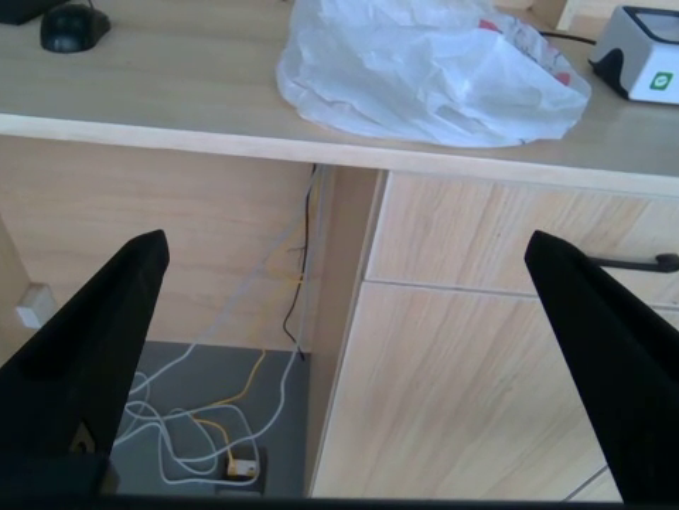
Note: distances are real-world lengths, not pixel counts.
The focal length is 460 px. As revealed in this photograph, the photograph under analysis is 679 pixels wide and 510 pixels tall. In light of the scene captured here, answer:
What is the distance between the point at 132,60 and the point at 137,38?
63 millimetres

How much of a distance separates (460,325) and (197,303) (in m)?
0.874

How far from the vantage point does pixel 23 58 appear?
0.423 m

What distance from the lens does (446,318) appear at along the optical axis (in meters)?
0.505

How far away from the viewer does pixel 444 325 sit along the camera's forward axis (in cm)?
51.5

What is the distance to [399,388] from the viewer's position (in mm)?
603

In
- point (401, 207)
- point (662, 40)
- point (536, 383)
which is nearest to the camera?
point (401, 207)

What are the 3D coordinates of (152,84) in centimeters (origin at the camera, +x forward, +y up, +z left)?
(41.0, 15.4, 16.9)

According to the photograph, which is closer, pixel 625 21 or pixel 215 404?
pixel 625 21

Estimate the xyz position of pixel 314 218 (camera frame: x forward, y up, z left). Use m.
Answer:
(1.004, 0.078, 0.052)

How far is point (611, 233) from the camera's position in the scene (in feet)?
1.401

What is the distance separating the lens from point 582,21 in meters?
0.724

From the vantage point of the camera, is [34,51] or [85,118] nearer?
[85,118]

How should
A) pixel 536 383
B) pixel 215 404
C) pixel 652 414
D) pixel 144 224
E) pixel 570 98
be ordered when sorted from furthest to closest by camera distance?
pixel 215 404
pixel 144 224
pixel 536 383
pixel 570 98
pixel 652 414

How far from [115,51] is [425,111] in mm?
332

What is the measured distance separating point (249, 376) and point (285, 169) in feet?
2.051

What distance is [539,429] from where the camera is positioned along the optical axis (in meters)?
0.673

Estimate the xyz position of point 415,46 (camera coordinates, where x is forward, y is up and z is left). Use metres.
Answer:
(0.294, 0.132, -0.048)

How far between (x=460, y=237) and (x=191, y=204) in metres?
0.719

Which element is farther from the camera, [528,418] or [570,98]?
[528,418]

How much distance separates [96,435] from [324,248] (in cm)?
94.3

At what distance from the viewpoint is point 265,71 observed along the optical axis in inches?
17.98

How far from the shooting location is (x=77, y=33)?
445 millimetres
